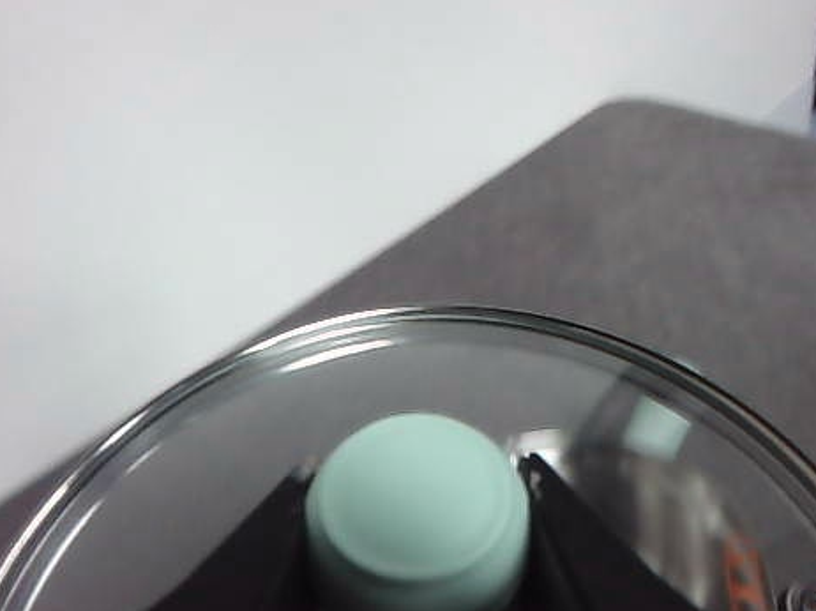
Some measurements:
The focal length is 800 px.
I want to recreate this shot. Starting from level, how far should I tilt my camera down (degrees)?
40°.

